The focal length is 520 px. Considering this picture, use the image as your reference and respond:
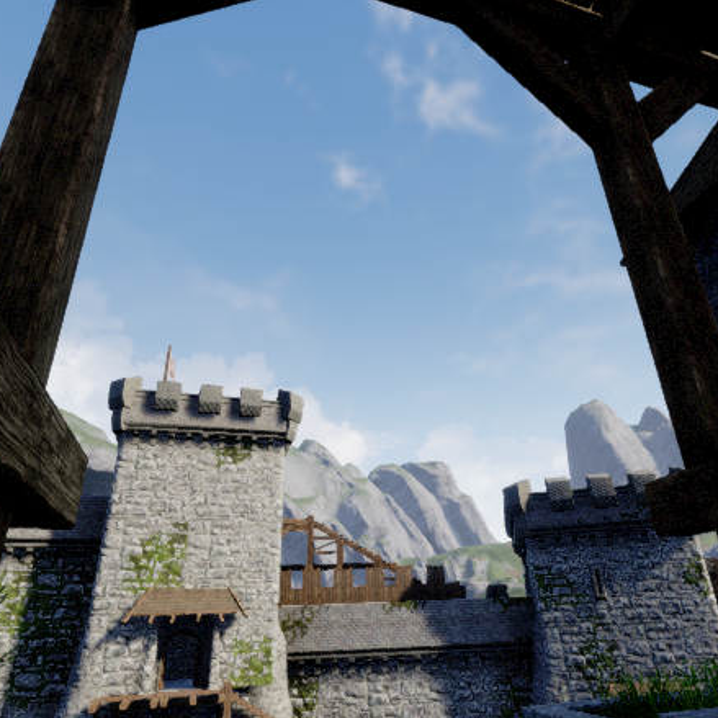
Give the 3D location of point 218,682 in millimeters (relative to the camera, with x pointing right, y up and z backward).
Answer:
(-7411, -17241, -27435)

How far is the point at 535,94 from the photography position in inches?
173

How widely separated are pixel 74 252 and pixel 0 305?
486mm

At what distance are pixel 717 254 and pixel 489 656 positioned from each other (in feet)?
104

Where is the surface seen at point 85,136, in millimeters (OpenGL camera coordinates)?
(-1329, 1078, -2666)

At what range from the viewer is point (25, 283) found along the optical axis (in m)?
2.24

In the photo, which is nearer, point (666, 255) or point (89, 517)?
point (666, 255)

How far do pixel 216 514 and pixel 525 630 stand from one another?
20.3 metres

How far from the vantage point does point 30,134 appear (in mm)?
2582

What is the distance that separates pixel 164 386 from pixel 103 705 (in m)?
17.1

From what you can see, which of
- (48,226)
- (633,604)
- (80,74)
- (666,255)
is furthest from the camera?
(633,604)

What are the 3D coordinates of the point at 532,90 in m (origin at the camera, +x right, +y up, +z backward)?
(1.46, 2.22, -4.40)

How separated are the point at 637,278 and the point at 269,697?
103 ft

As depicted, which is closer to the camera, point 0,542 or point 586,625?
point 0,542

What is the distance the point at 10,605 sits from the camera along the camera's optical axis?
29.3 m

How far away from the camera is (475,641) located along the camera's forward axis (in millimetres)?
31123

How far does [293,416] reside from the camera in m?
34.9

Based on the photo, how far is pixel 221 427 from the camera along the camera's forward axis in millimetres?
33357

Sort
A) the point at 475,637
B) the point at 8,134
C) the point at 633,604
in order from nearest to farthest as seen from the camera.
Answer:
the point at 8,134
the point at 633,604
the point at 475,637

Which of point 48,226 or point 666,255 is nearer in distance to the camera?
point 48,226

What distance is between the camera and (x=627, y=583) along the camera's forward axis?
29742 mm

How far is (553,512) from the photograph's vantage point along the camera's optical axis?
32042mm

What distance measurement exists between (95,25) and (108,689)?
3177 centimetres
